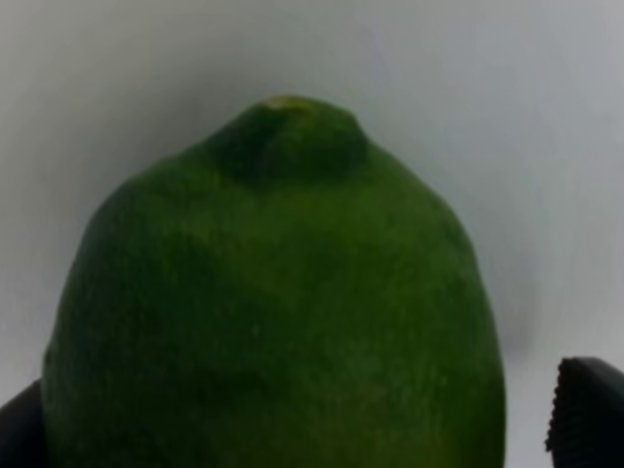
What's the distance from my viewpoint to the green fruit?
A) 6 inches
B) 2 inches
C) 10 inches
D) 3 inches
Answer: D
